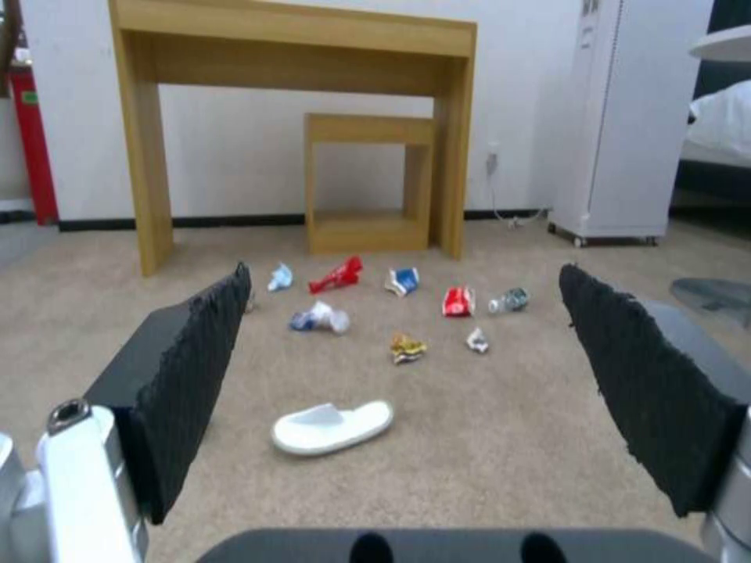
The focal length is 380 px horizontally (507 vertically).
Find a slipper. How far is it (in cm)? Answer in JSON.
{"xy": [319, 431], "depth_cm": 76.3}
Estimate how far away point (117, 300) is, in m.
1.282
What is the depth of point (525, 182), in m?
2.458
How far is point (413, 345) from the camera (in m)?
1.063
